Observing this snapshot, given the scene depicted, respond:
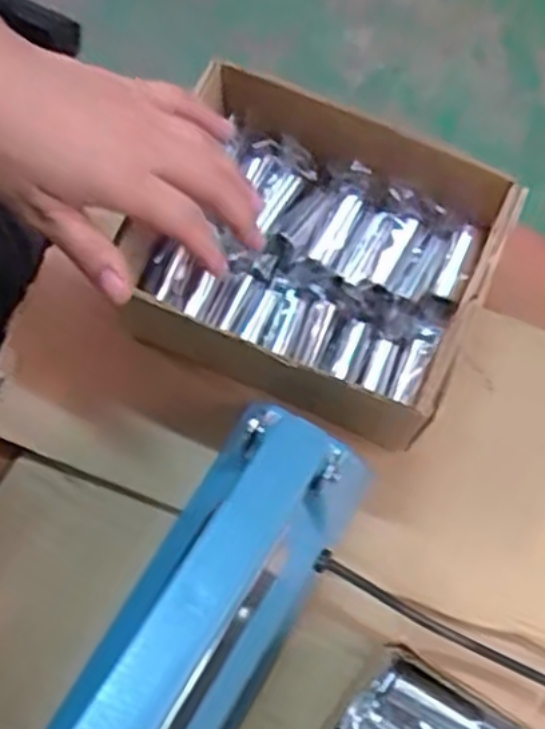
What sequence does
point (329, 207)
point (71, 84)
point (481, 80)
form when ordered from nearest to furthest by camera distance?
point (71, 84), point (329, 207), point (481, 80)

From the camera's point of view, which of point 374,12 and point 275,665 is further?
point 374,12

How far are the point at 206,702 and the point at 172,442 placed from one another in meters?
0.153

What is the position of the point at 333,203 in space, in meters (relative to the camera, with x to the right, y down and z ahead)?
(0.036, -0.094, 0.511)

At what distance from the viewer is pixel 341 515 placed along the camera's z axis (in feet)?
1.469

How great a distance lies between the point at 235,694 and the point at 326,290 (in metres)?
0.232

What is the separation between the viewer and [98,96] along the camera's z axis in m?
0.407

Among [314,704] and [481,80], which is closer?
[314,704]

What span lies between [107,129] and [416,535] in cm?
27.7

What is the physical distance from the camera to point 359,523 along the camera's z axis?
49.1 centimetres

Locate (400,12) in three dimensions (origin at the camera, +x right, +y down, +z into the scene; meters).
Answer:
(0.191, -0.522, 1.297)

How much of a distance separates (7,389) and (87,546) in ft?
0.335

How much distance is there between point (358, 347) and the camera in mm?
509

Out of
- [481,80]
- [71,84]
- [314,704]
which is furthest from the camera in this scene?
[481,80]

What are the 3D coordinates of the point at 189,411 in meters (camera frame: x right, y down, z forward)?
(-0.049, 0.028, 0.507)

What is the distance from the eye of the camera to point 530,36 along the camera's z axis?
1267 mm

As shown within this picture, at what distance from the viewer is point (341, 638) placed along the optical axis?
1.553ft

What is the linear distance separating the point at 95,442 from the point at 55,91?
0.197 metres

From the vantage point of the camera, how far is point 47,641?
1.567ft

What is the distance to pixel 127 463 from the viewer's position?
49.8 cm

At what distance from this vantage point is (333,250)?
50.7cm

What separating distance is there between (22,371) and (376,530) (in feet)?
0.744

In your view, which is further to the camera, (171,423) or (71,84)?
(171,423)
